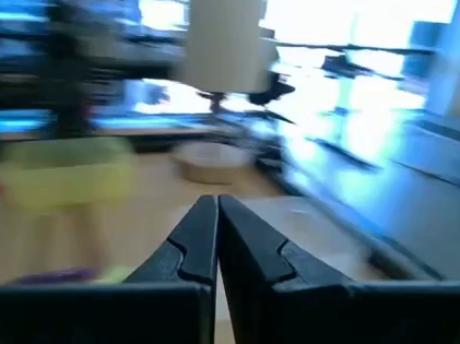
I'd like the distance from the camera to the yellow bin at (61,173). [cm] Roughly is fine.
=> 52 cm
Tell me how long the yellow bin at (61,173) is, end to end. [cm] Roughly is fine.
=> 19 cm
